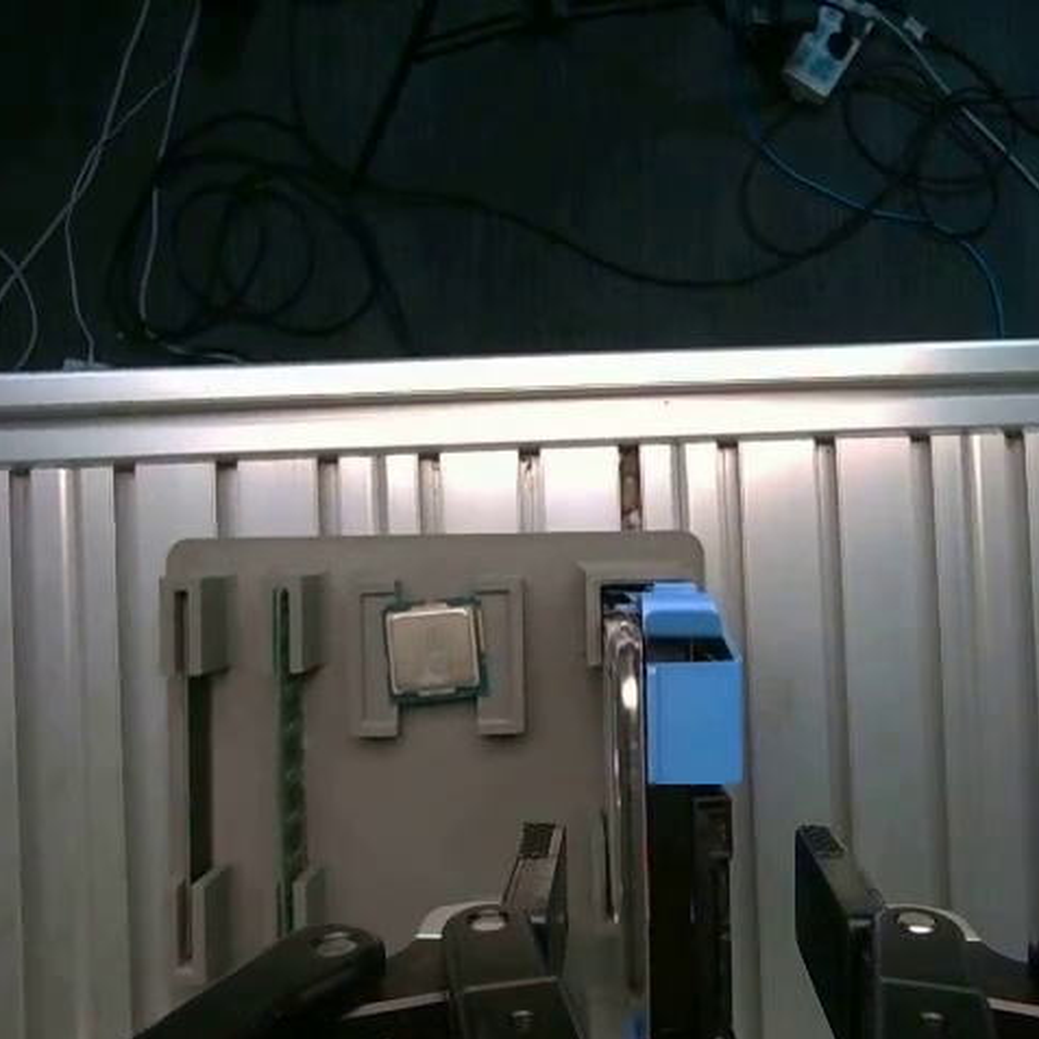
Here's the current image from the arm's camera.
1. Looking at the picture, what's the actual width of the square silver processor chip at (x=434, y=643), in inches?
1.3 inches
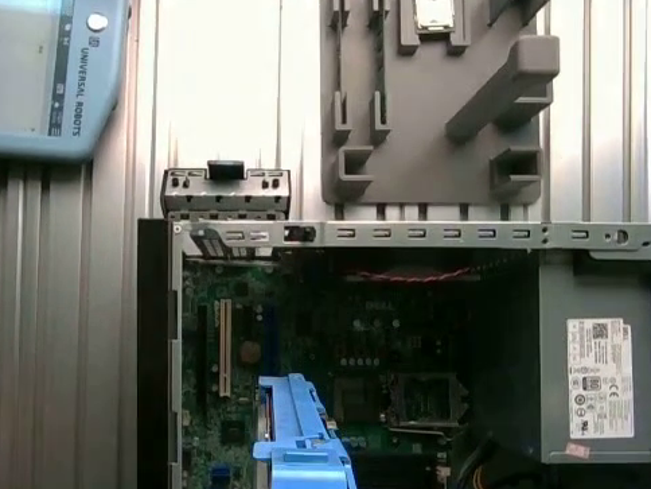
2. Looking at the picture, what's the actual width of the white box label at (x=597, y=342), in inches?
1.6 inches
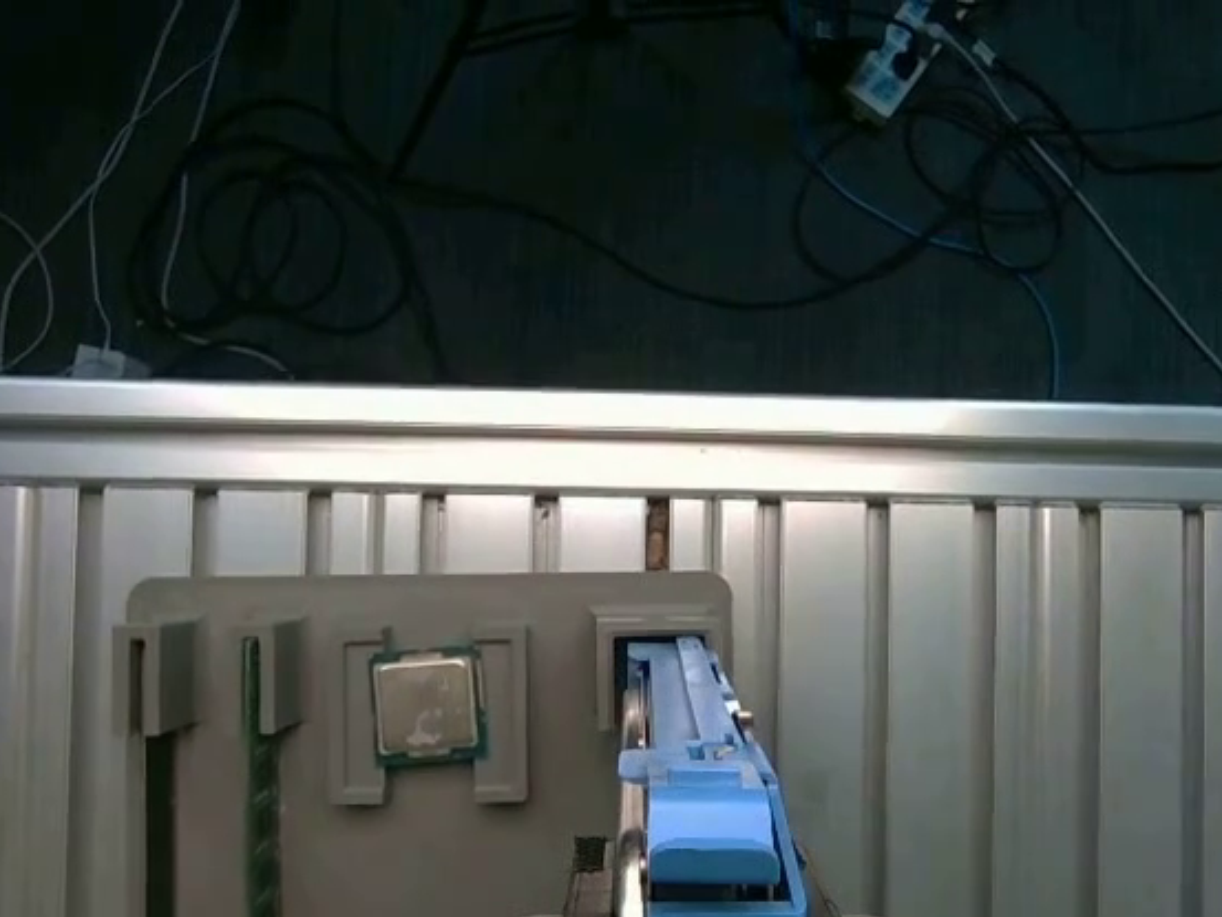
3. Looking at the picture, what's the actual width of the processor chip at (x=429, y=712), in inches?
1.3 inches
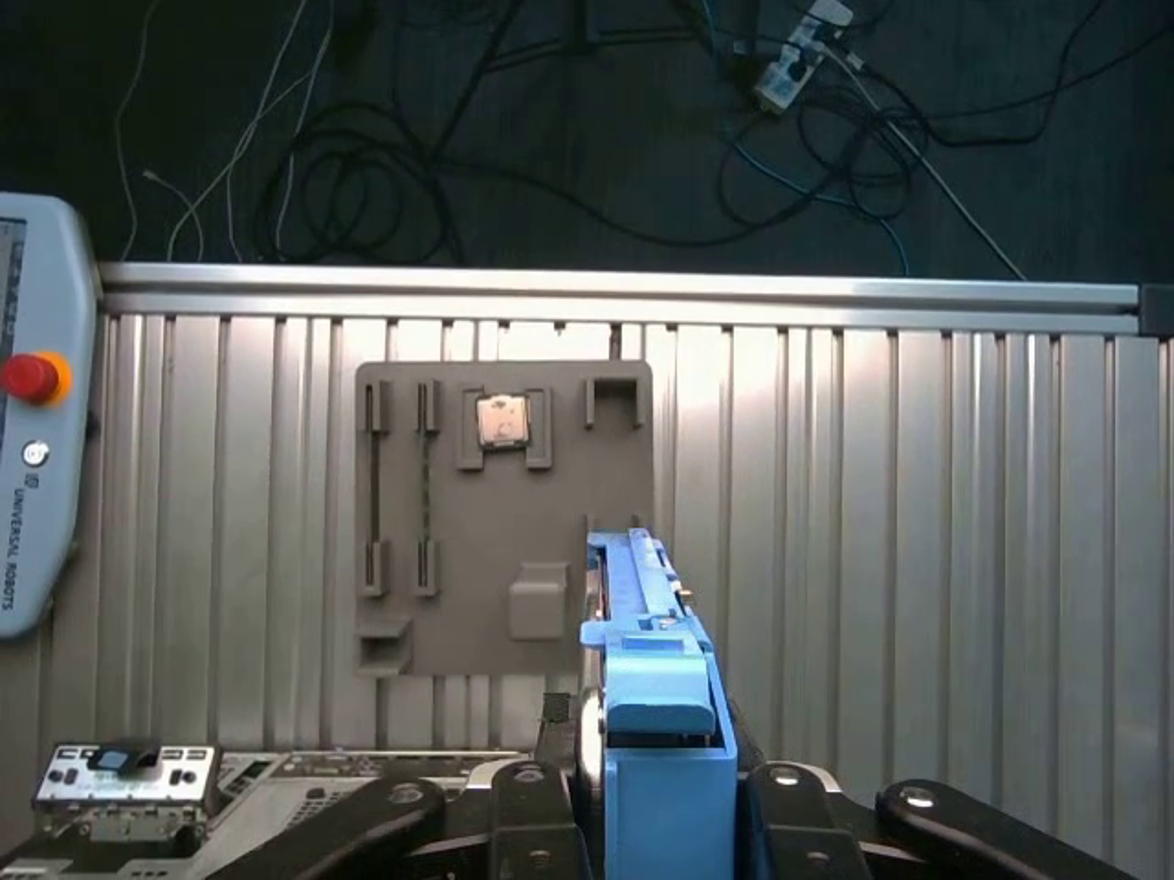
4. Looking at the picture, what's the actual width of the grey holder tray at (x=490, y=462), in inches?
8.0 inches
